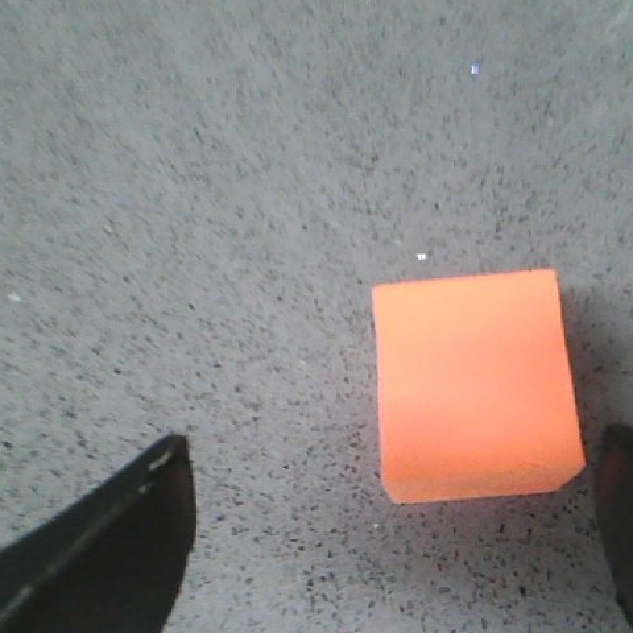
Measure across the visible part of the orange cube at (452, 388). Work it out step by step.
Real size ≈ 5.7 cm
Edge pixels: (379, 395), (571, 378)
Size in pixels = √((571 - 379)² + (395 - 378)²) = 193 px
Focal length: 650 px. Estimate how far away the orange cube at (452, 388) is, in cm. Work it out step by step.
Depth = focal length · real size / size in pixels = 650 · 5.7 / 193 = 19.2 cm
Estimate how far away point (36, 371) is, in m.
0.275
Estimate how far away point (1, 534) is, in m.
0.249
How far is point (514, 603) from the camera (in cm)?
22.6
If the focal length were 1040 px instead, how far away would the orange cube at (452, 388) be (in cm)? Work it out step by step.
Depth = focal length · real size / size in pixels = 1040 · 5.7 / 193 = 30.7 cm
